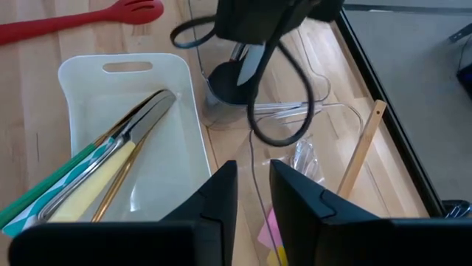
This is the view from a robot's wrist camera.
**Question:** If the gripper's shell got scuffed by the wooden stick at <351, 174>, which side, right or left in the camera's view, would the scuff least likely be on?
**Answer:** left

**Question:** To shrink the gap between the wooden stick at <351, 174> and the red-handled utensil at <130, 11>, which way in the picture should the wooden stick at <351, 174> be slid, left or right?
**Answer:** left

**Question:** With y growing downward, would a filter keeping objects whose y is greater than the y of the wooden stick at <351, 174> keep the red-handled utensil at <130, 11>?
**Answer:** no

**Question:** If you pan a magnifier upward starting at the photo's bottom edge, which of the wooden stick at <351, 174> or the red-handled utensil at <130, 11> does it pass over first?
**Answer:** the wooden stick

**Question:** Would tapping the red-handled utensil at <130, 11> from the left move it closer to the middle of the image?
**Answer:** yes

